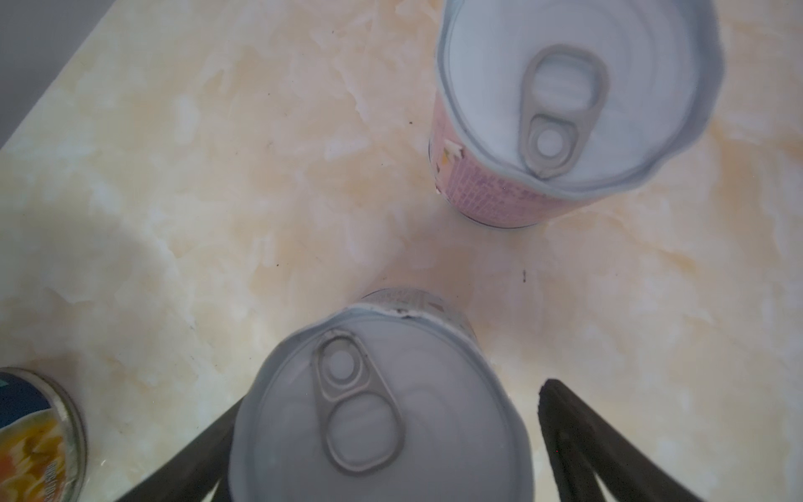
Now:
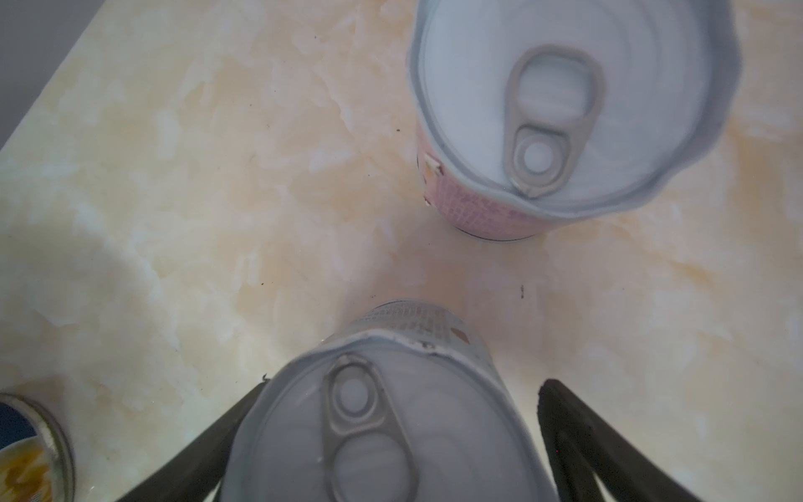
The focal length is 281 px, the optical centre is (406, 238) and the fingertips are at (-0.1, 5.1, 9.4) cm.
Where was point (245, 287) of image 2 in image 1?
[261, 268]
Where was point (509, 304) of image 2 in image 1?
[512, 287]
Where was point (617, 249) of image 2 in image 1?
[611, 238]
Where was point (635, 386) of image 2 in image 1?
[625, 365]
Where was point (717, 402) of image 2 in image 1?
[699, 380]
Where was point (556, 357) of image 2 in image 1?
[555, 337]
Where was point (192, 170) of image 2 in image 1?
[210, 155]
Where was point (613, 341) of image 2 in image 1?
[606, 323]
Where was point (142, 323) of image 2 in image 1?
[158, 301]
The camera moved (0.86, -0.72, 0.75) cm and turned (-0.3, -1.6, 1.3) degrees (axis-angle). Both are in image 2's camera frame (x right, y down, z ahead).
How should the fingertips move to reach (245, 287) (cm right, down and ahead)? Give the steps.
In image 1: (261, 268)
Lens distortion: small
With the camera's turn undone = (261, 268) rotated by (0.3, 1.6, -1.3) degrees = (272, 269)
Disparity in x = 272 - 245 = 27 px
Pixels from centre = 272 - 406 = -134 px
Depth = (focal length * move right - pixels from centre * move ahead) / disparity = (281 * 0.86 - (-134) * 0.75) / 27 = (241.66 - (-100.5)) / 27 = 342.16 / 27 = 12.7 cm
Right of the camera = (x - centre x) * depth / focal length = (245 - 406) * 12.7 / 281 = -7.3 cm
Down from the camera = (y - centre y) * depth / focal length = (287 - 238) * 12.7 / 281 = 2.2 cm
Offset = (right, down, depth) - fingertips = (-7.3, 2.2, 12.7) - (-0.1, 5.1, 9.4) = (-7.2, -2.9, 3.3) cm
Between the fingers? no
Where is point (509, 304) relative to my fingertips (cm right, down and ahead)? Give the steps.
In image 1: (512, 287)
Lens distortion: small
With the camera's turn undone = (512, 287) rotated by (0.3, 1.6, -1.3) degrees = (522, 283)
Disparity in y = 283 - 304 = -21 px
Pixels from centre = 283 - 238 = 45 px
Depth = (focal length * move down - pixels from centre * move ahead) / disparity = (281 * (-0.72) - 45 * 0.75) / (-21) = (-202.32 - 33.75) / (-21) = -236.07 / (-21) = 11.2 cm
Right of the camera = (x - centre x) * depth / focal length = (509 - 406) * 11.2 / 281 = 4.1 cm
Down from the camera = (y - centre y) * depth / focal length = (304 - 238) * 11.2 / 281 = 2.6 cm
Offset = (right, down, depth) - fingertips = (4.1, 2.6, 11.2) - (-0.1, 5.1, 9.4) = (4.2, -2.5, 1.8) cm
Between the fingers? no
